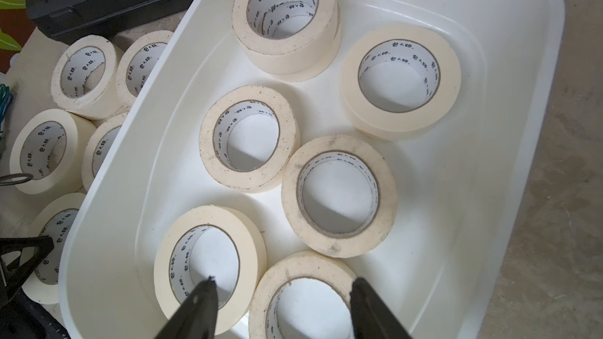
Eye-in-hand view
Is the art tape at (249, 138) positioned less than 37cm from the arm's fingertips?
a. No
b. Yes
b
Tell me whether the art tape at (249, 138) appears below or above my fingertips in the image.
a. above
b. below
a
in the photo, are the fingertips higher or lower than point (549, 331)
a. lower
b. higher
b
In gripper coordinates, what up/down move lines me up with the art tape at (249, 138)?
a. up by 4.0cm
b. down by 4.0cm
b
